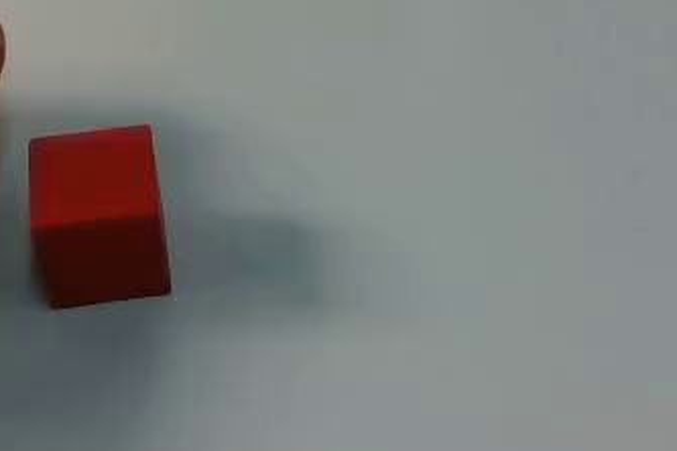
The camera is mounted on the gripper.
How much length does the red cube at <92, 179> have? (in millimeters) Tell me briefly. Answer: Looks like 68 millimeters.
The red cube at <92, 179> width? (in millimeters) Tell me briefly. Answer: Approximately 48 millimeters.
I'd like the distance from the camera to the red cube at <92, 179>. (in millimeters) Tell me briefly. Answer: Looks like 472 millimeters.
